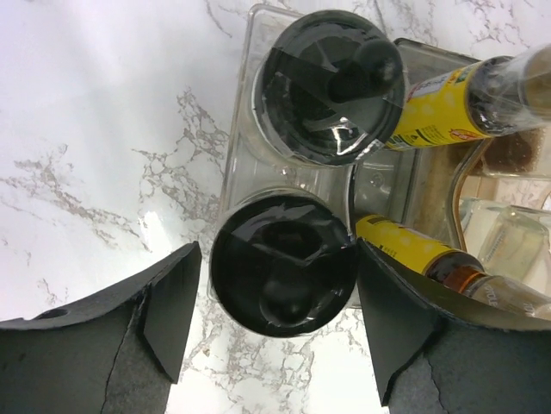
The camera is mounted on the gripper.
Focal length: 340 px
How far back from the lens is the spot at column 141, row 359?
8.7cm
Distance of the squat black-capped bottle @ column 283, row 264 from camera < 30cm? Write 1 for yes and 0 for no.
1
Straight-line distance, the squat black-capped bottle @ column 283, row 264 to the spot at column 181, row 191?
13.1cm
